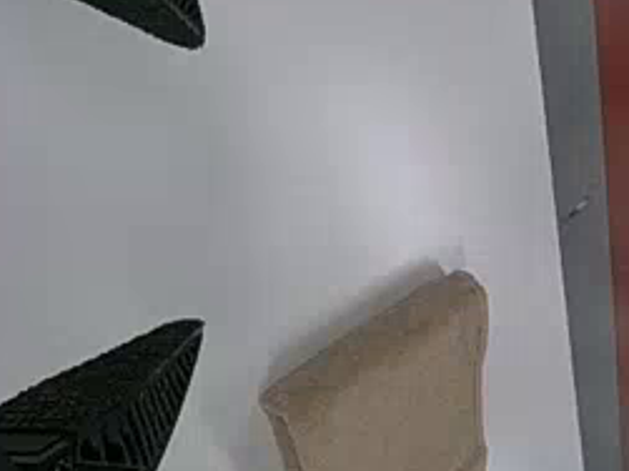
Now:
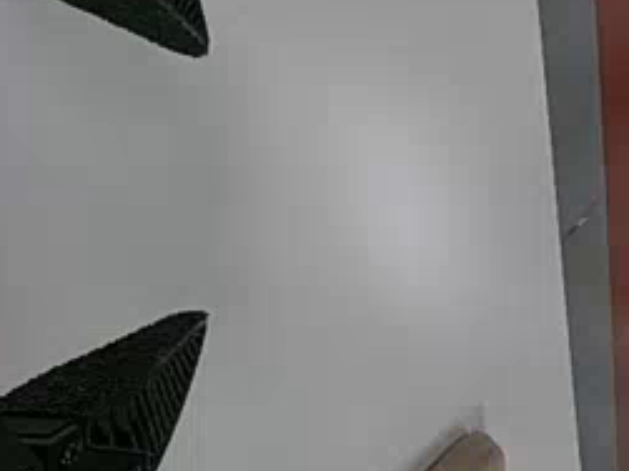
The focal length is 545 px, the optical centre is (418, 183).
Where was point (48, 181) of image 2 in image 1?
[15, 113]
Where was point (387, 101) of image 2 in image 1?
[371, 49]
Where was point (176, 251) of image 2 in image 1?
[153, 194]
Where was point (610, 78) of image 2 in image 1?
[608, 61]
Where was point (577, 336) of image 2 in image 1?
[579, 321]
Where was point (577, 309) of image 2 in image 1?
[578, 293]
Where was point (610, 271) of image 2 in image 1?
[611, 256]
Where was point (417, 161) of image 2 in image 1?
[404, 113]
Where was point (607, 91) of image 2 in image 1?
[605, 74]
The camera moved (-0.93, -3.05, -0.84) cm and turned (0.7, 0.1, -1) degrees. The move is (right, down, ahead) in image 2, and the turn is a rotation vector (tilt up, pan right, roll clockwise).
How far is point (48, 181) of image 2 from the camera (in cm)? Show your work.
In image 1: (15, 113)
Lens distortion: small
Corrected for the turn = (15, 113) rotated by (-0.7, -0.1, 1) degrees = (15, 113)
Shift in y = 113 - 181 = -68 px
Pixels from centre = 113 - 183 = -70 px
Depth = (focal length × move down - pixels from centre × move ahead) / shift = (545 × (-3.05) - (-70) × (-0.84)) / (-68) = (-1662.25 - 58.8) / (-68) = -1721.05 / (-68) = 25.3 cm
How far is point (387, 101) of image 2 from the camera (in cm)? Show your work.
In image 1: (371, 49)
Lens distortion: small
Corrected for the turn = (371, 49) rotated by (-0.7, -0.1, 1) degrees = (372, 55)
Shift in y = 55 - 101 = -46 px
Pixels from centre = 55 - 183 = -128 px
Depth = (focal length × move down - pixels from centre × move ahead) / shift = (545 × (-3.05) - (-128) × (-0.84)) / (-46) = (-1662.25 - 107.52) / (-46) = -1769.77 / (-46) = 38.5 cm
